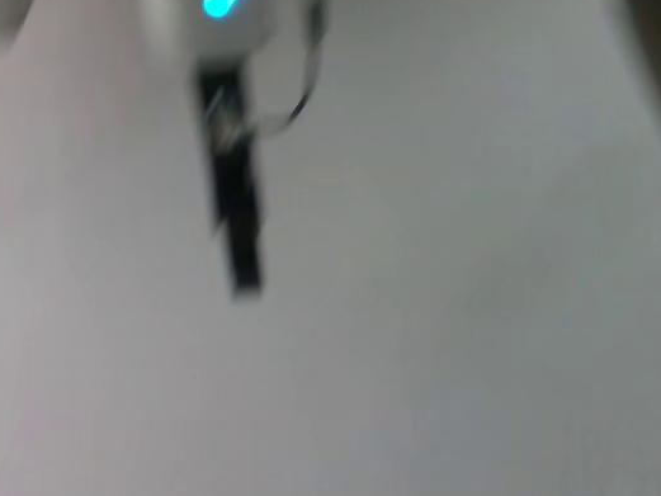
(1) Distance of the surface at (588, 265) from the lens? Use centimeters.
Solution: 51.9
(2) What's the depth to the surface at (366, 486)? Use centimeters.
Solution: 50.6
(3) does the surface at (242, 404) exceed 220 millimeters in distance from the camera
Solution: yep
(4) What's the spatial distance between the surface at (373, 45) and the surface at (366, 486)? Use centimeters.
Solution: 29.0
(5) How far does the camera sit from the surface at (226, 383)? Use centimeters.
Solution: 52.1
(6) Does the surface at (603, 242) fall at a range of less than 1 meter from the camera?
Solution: yep
